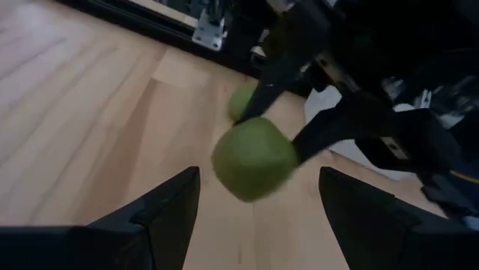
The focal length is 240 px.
What three-part shift, in the hand's frame, reaches the green fruit at (243, 93)?

0.8 centimetres left, 0.1 centimetres up, 22.1 centimetres forward

